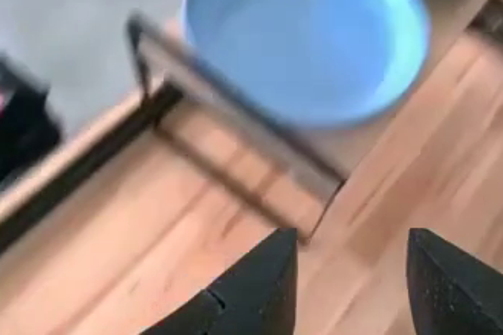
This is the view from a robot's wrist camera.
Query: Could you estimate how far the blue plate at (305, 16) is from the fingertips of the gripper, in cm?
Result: 36.3 cm
